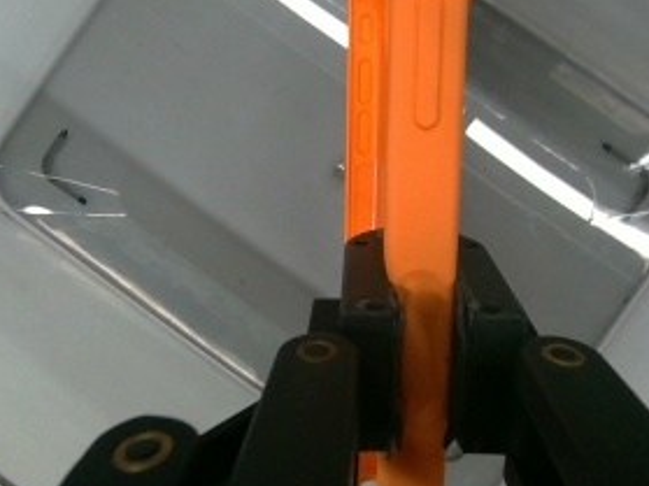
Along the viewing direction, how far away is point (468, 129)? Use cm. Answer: The depth is 18.0cm.
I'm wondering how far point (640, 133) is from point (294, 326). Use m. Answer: I'd say 0.143m.
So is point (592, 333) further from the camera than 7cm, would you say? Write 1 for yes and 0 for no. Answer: 1
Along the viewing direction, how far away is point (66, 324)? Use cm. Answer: Depth: 19.7cm.
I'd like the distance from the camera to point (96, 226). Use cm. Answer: Approximately 19.4cm.
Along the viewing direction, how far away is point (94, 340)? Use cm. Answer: The depth is 19.6cm.
